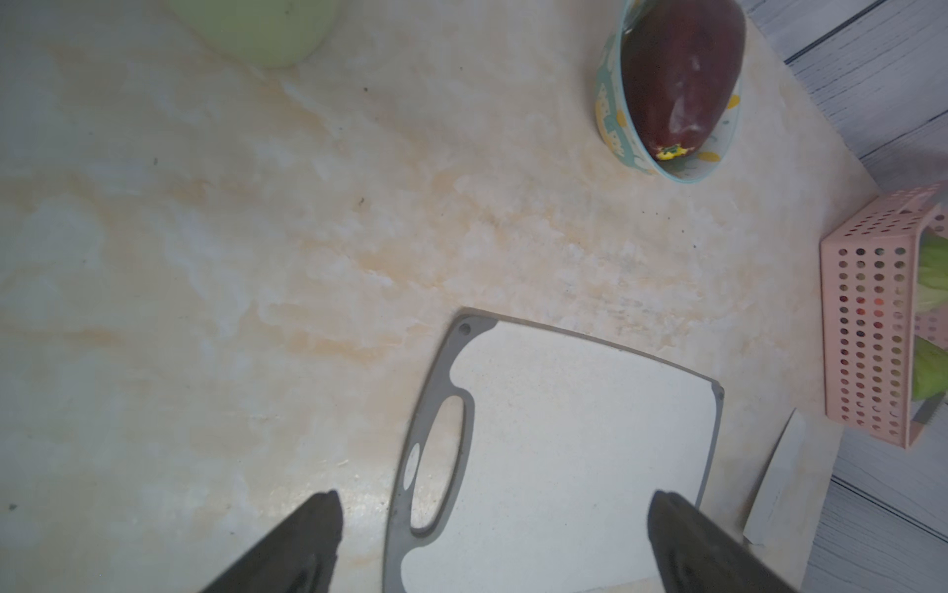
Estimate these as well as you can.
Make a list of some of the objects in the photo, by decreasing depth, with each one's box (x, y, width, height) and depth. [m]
white knife: [743, 409, 63, 137], 0.455 m
white cutting board: [384, 316, 338, 277], 0.274 m
light blue bowl: [595, 0, 146, 183], 0.210 m

